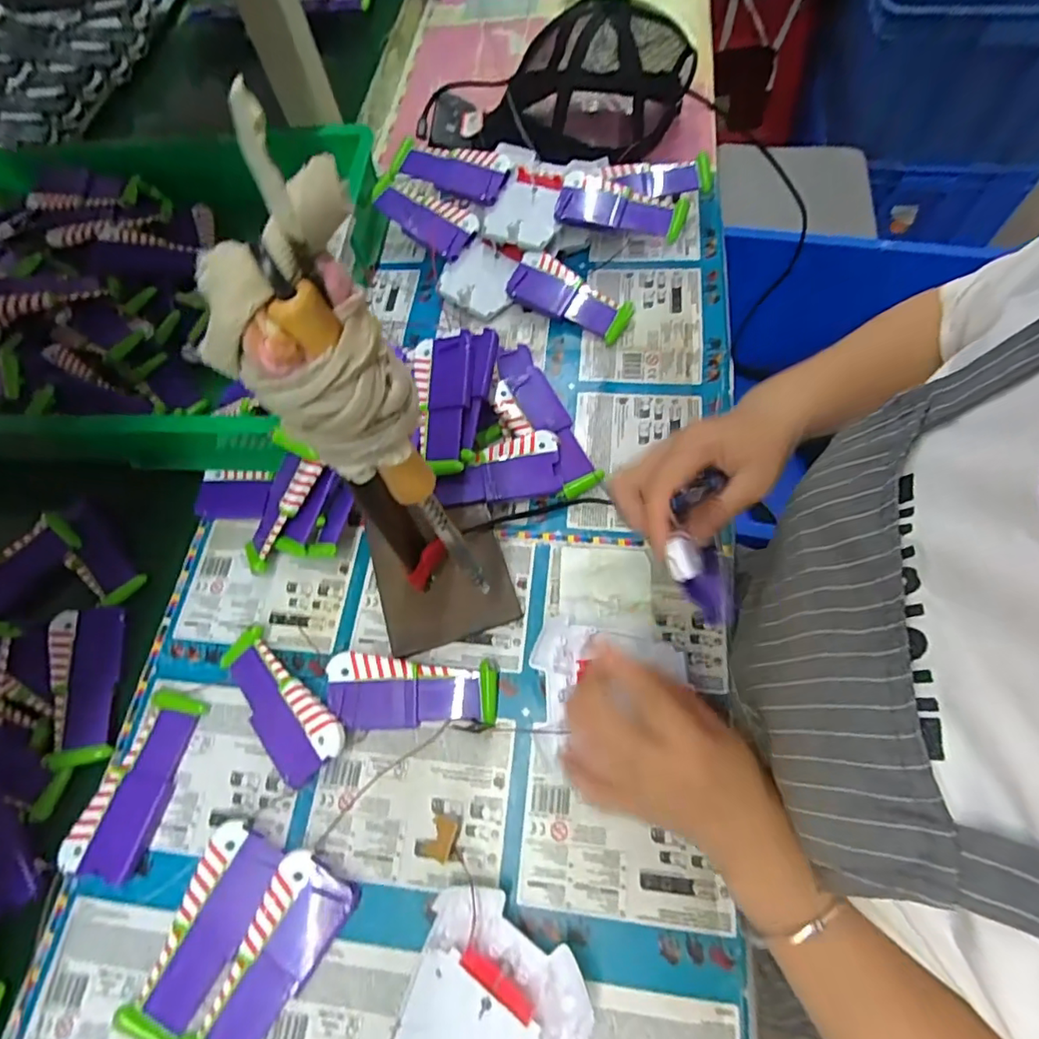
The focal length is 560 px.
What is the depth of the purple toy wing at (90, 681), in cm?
43.7
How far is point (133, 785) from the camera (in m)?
0.395
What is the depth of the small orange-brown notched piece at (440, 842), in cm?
37.7
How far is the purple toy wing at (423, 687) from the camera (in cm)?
41.0
